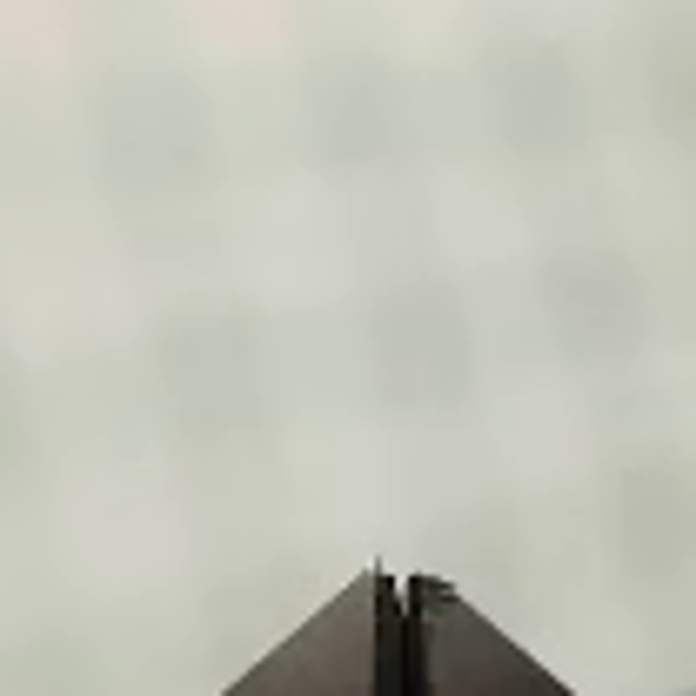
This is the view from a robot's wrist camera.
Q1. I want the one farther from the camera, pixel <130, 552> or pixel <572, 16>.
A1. pixel <572, 16>

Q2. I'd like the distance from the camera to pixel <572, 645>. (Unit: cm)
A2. 53.1

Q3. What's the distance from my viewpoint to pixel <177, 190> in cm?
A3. 51.4

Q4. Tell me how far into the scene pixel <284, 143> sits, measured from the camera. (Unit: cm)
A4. 53.6

